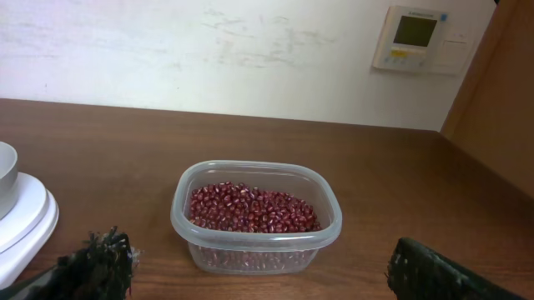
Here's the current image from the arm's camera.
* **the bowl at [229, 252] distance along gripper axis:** 10.8 cm
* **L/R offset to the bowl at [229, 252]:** Left: 3.2 cm
